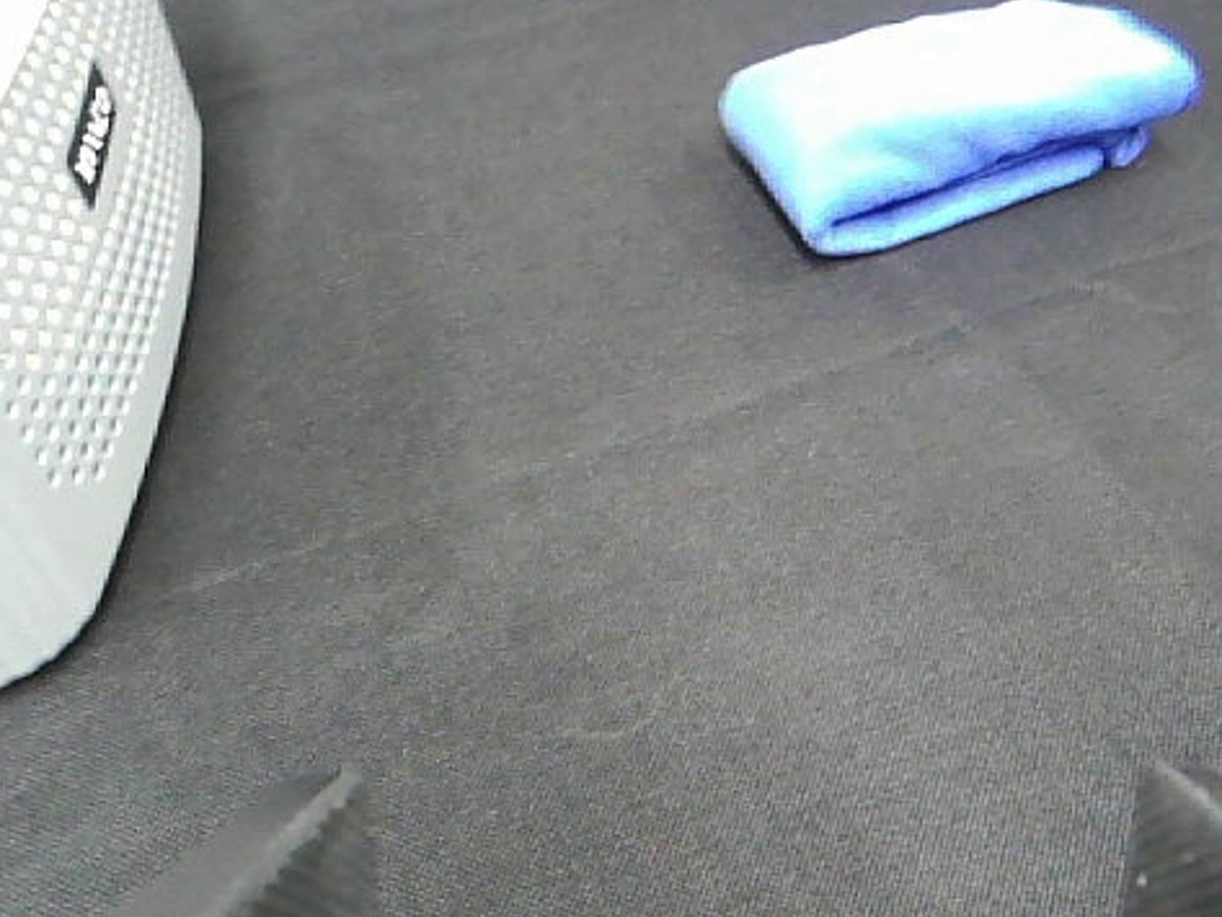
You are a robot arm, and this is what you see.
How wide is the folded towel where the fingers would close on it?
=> 3.6 inches
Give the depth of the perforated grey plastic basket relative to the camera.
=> 15.2 inches
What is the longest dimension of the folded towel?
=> 7.4 inches
